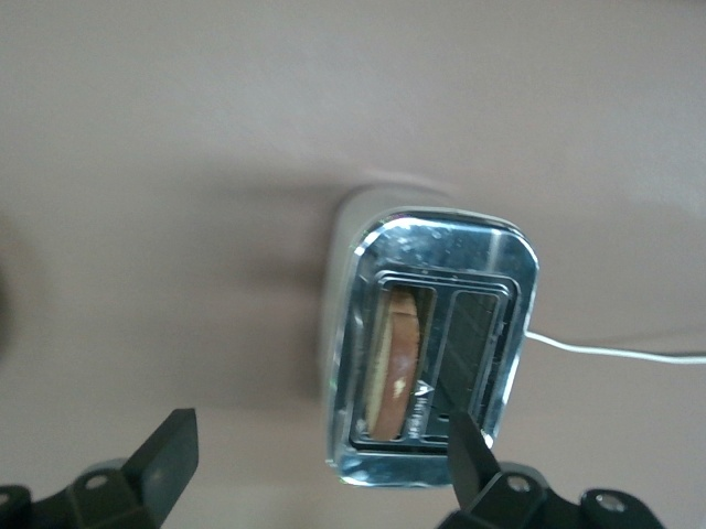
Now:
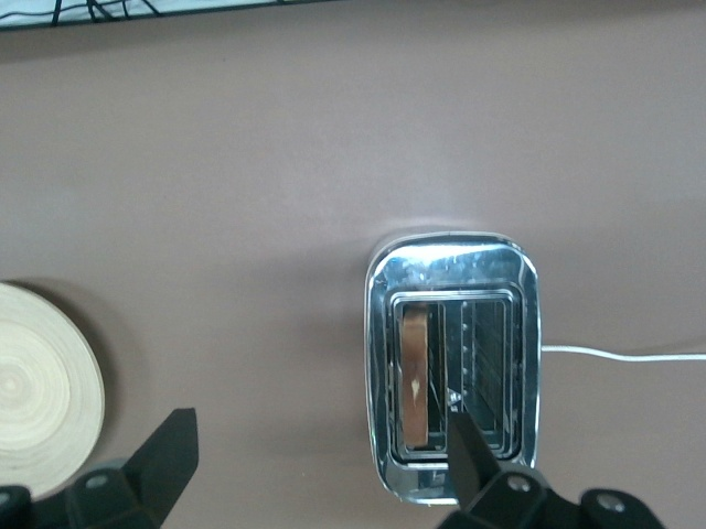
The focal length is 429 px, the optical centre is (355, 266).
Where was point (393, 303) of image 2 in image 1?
[379, 281]
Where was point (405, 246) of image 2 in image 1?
[404, 218]
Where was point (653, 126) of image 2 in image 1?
[657, 122]
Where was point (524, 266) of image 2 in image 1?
[529, 262]
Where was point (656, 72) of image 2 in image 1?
[677, 63]
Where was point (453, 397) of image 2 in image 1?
[424, 389]
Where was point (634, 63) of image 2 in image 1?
[660, 48]
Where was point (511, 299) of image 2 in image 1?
[506, 295]
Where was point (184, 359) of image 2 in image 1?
[101, 292]
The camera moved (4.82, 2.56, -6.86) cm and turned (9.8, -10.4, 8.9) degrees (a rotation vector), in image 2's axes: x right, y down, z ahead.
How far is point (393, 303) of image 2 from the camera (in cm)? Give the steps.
Match in image 1: (379, 281)
Lens distortion: small
Corrected for the turn = (379, 281) rotated by (-9.8, 10.4, -8.9) degrees = (468, 347)
Shift in x = 468 - 393 = 75 px
Pixels from centre = 468 - 355 = 113 px
Depth = (focal length * move right - pixels from centre * move ahead) / shift = (429 * 4.82 - 113 * (-6.86)) / 75 = (2067.78 - (-775.18)) / 75 = 2842.96 / 75 = 37.9 cm
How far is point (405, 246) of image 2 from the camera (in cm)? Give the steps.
Match in image 1: (404, 218)
Lens distortion: small
Corrected for the turn = (404, 218) rotated by (-9.8, 10.4, -8.9) degrees = (482, 278)
Shift in x = 482 - 405 = 77 px
Pixels from centre = 482 - 355 = 127 px
Depth = (focal length * move right - pixels from centre * move ahead) / shift = (429 * 4.82 - 127 * (-6.86)) / 77 = (2067.78 - (-871.22)) / 77 = 2939 / 77 = 38.2 cm
